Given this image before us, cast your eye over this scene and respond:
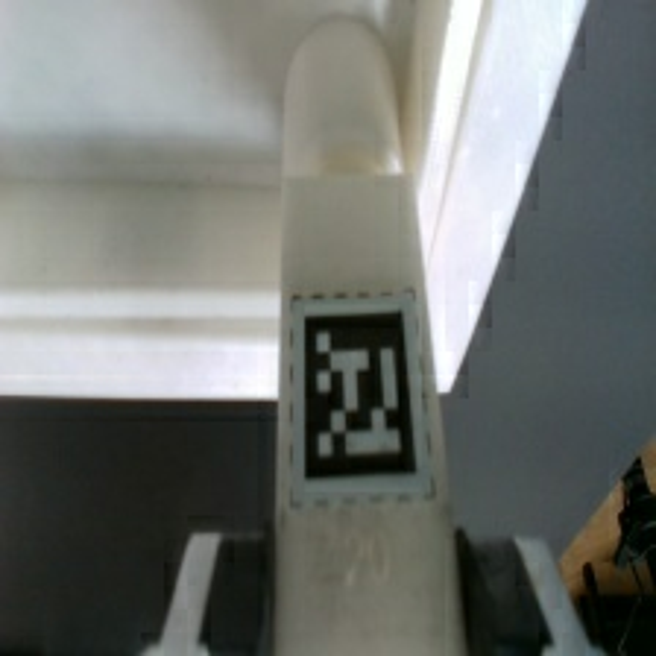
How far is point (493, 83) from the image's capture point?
0.110 m

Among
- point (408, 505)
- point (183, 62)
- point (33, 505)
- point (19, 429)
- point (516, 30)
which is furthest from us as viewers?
point (33, 505)

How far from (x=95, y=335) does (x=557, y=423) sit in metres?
0.220

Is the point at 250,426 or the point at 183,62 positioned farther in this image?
the point at 250,426

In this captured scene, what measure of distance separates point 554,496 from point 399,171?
21.7 cm

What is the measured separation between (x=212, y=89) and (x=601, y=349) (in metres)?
0.186

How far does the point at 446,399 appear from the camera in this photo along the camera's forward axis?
228mm

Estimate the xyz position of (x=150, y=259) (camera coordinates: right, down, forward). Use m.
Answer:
(-0.057, -0.011, 0.144)

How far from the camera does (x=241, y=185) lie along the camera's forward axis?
0.157 meters

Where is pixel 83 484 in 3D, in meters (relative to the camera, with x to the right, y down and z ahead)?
(-0.129, 0.047, 0.240)

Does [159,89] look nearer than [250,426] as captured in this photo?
Yes

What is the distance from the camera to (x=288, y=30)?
0.431ft

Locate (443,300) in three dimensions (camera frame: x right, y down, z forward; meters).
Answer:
(0.035, -0.004, 0.145)

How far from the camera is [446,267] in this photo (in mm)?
138

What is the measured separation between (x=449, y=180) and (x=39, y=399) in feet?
0.606

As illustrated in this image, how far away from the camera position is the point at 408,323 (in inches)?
3.22

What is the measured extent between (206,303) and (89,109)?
0.047 metres

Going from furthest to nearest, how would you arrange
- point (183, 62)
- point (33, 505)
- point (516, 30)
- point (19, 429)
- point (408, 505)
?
1. point (33, 505)
2. point (19, 429)
3. point (183, 62)
4. point (516, 30)
5. point (408, 505)

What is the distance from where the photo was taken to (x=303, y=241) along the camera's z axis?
8.5cm

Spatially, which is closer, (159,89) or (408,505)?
(408,505)

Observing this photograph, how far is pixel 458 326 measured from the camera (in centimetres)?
15.2

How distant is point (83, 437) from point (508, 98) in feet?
0.668

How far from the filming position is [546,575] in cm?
7.2
